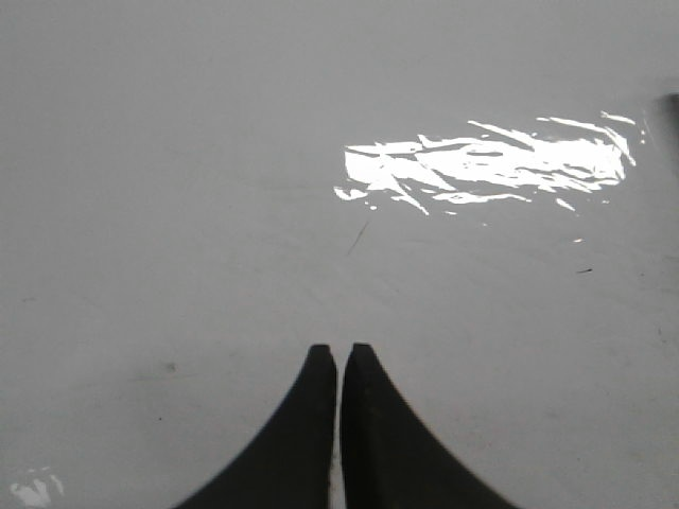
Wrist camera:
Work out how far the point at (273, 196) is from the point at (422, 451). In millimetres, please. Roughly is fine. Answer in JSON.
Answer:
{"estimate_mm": 153}
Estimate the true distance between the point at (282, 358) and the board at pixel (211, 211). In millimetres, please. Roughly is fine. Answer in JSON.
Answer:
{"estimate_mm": 66}
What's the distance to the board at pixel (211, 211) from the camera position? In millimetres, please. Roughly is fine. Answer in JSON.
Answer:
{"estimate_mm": 211}
